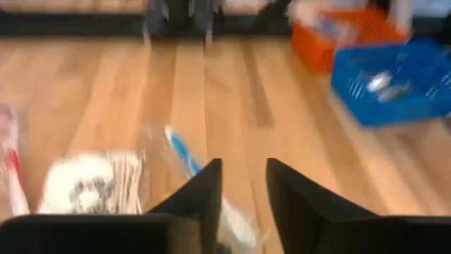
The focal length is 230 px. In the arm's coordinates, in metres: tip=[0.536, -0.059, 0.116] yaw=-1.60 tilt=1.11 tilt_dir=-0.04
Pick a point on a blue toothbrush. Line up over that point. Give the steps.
Blue toothbrush: pixel (184, 153)
Where the gripper would land: (236, 246)
Offset right in the image: about -0.055 m
Offset up in the image: about 0.093 m
Image right, in the arm's axes = (cos(yaw), sin(yaw)) = (cos(-1.60), sin(-1.60)) = (-0.029, -1.000)
Image up, in the arm's axes = (-sin(yaw), cos(yaw)) = (1.000, -0.029)
Move = offset right * image right + offset up * image up = -0.055 * (-0.029, -1.000) + 0.093 * (1.000, -0.029) = (0.095, 0.052) m
New position = tip + move = (0.536, -0.059) + (0.095, 0.052) = (0.631, -0.007) m
Length of the move = sqrt(0.095^2 + 0.052^2) = 0.108 m
Already lined up (within 0.02 m)? 0.108 >= 0.02, so no
